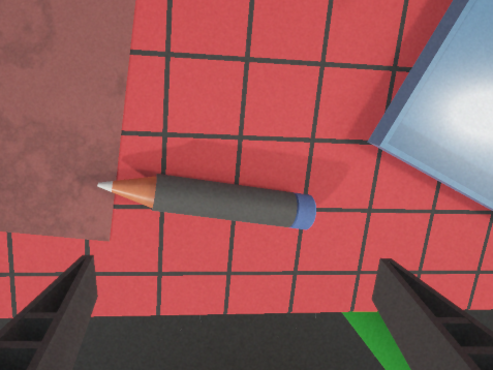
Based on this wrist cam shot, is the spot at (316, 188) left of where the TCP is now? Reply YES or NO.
NO

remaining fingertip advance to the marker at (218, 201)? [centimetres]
roughly 6.3 centimetres

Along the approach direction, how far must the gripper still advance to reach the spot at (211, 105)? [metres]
roughly 0.084 metres

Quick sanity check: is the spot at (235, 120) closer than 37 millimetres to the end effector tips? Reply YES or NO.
NO

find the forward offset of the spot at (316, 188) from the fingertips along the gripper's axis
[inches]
roughly 3.4 inches

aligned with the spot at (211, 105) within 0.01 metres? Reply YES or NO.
NO

